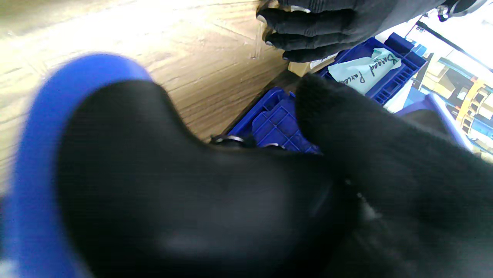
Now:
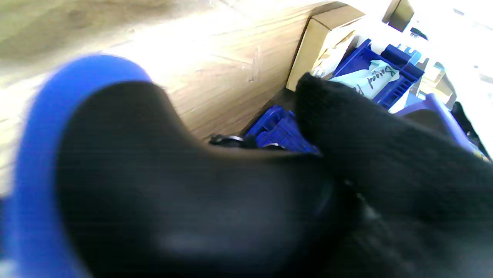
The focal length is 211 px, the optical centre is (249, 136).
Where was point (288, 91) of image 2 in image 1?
[290, 74]
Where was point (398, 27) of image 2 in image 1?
[404, 17]
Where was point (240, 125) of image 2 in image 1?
[241, 105]
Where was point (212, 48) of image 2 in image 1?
[215, 17]
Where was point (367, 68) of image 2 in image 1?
[370, 55]
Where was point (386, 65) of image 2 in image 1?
[389, 53]
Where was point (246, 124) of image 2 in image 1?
[247, 105]
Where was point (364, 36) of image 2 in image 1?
hidden
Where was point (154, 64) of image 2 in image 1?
[159, 27]
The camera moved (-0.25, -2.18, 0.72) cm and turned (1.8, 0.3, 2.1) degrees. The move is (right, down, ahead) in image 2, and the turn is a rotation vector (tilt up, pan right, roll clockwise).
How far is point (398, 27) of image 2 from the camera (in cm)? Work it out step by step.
In image 1: (404, 17)
Lens distortion: small
Without the rotation = (404, 17) rotated by (-1.8, -0.3, -2.1) degrees = (395, 21)
Shift in y = 21 - 27 = -6 px, too small to triangulate
Depth by eye ≈ 53.6 cm
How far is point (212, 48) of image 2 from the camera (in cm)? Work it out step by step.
In image 1: (215, 17)
Lens distortion: small
Without the rotation = (215, 17) rotated by (-1.8, -0.3, -2.1) degrees = (210, 27)
Shift in y = 27 - 48 = -21 px
Pixels from centre = 27 - 136 = -109 px
Depth = (focal length * move down - pixels from centre * move ahead) / shift = (211 * (-2.18) - (-109) * 0.72) / (-21) = (-459.98 - (-78.48)) / (-21) = -381.5 / (-21) = 18.2 cm
